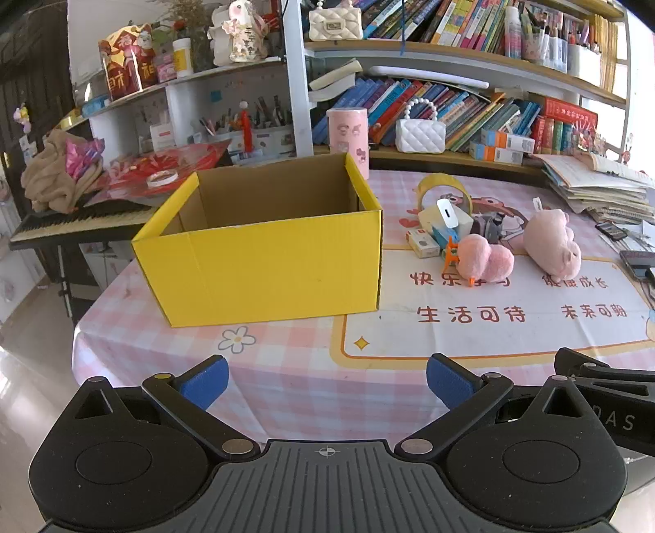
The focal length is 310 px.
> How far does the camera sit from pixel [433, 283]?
362 millimetres
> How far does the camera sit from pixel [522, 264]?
384 millimetres
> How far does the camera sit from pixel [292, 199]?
471 millimetres
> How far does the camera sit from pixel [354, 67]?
626 millimetres
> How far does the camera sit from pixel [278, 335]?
310 millimetres
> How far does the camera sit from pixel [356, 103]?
702 millimetres
